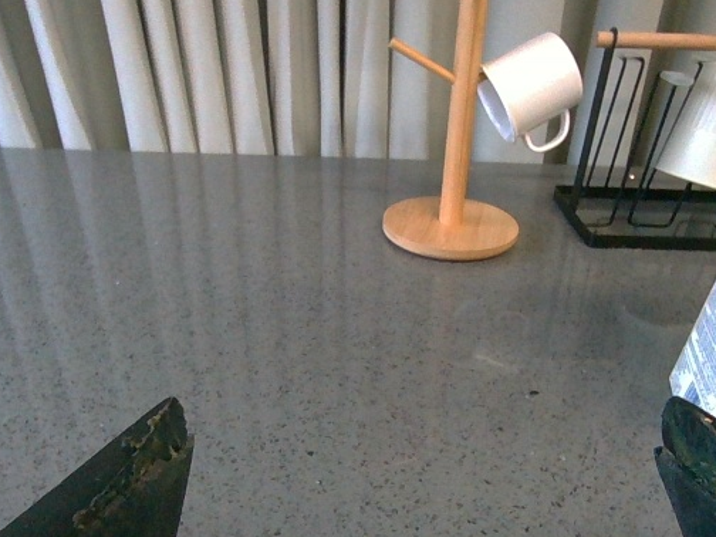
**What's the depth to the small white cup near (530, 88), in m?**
I'd say 0.455 meters.

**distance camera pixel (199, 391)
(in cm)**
It's 33.0 centimeters away.

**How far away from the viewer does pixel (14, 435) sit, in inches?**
Roughly 11.5 inches.

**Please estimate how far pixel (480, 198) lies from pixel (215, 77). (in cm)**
It's about 35.6 centimeters.

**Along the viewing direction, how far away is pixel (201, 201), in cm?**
The camera is 60.3 centimeters from pixel (201, 201).

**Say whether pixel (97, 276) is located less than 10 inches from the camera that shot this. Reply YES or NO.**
NO

